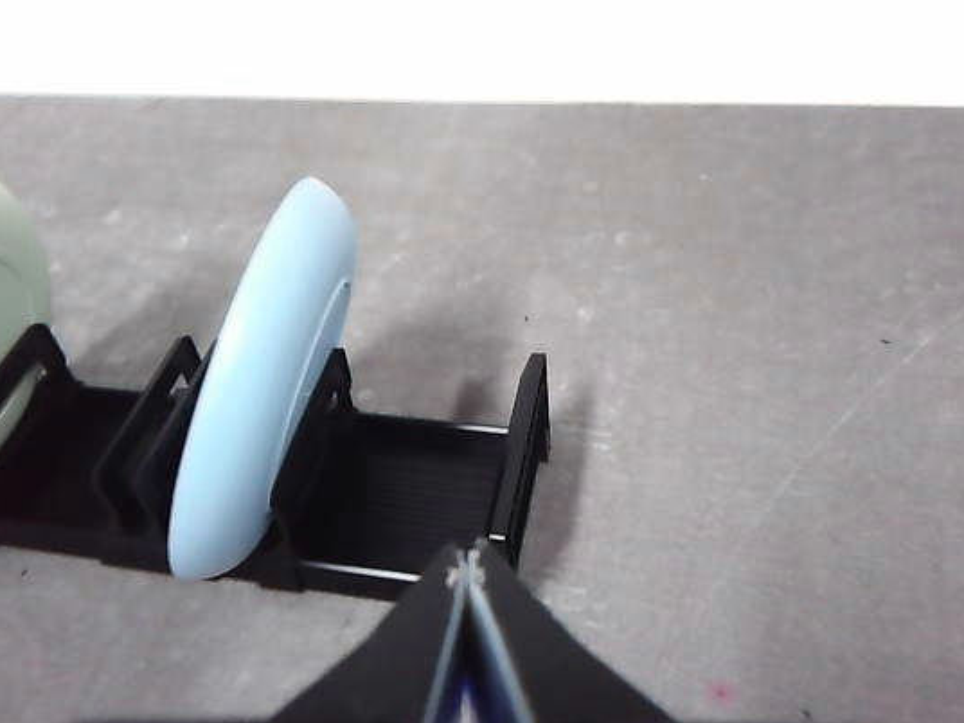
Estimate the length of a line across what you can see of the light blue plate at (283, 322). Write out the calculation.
Actual size: about 18.0 cm
Opposite edges: (186, 577), (335, 193)
Size in pixels = sqrt((335 - 186)^2 + (577 - 193)^2) = 412 px
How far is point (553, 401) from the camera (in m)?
0.504
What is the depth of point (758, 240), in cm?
58.5
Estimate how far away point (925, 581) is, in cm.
40.0
